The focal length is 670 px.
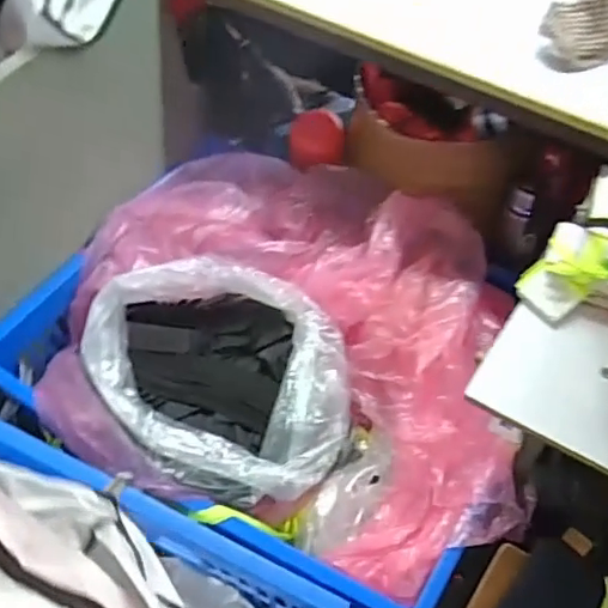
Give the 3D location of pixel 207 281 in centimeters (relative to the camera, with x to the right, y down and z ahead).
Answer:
(-14.6, -3.0, 109.1)

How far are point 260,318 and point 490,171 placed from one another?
0.446 metres

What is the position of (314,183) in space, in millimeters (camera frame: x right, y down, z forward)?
(22, -210, 1255)

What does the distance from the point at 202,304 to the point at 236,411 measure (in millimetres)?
220

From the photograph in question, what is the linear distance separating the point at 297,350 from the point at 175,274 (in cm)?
21.6

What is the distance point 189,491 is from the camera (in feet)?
3.165

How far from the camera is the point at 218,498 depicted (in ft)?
3.157

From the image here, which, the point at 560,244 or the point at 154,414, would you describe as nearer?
the point at 560,244

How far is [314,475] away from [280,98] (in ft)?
2.604

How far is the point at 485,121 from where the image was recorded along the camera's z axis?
1153 mm

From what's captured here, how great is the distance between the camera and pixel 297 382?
105.5cm

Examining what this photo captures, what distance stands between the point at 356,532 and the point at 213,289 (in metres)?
0.442

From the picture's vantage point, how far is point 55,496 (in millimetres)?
817

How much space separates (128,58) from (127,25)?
0.049m

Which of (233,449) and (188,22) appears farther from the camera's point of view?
(188,22)

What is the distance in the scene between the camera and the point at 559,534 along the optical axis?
1161mm

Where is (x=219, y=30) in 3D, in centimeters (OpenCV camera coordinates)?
(-15.3, -51.4, 140.3)

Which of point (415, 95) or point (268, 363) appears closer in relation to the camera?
point (268, 363)

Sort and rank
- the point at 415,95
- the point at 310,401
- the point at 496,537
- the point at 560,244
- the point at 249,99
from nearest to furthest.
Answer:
the point at 560,244 < the point at 496,537 < the point at 310,401 < the point at 415,95 < the point at 249,99

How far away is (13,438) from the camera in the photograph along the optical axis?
101.8cm

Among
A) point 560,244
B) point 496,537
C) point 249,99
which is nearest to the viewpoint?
point 560,244

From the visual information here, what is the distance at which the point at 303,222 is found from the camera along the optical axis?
1.223 m

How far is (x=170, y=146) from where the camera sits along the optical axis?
4.274ft
